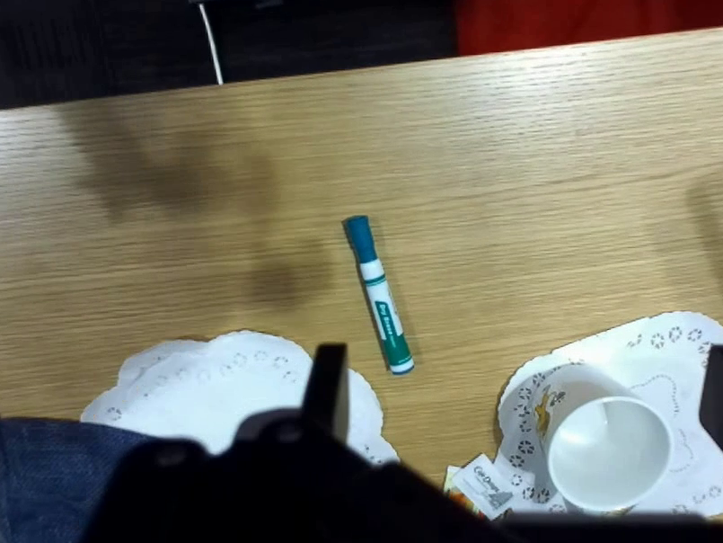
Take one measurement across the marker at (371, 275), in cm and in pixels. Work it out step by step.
Actual size ≈ 13.3 cm
Opposite edges: (353, 216), (403, 373)
Size in pixels = sqrt((403 - 353)^2 + (373 - 216)^2) = 165 px
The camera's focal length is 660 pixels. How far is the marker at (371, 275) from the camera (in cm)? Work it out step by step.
Distance = focal length * actual size / size in pixels = 660 * 13.3 / 165 = 53.2 cm
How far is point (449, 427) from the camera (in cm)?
56.8
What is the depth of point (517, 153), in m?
0.51
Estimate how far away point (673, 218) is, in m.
0.53
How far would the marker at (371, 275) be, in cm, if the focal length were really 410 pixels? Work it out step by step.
Distance = focal length * actual size / size in pixels = 410 * 13.3 / 165 = 33.0 cm
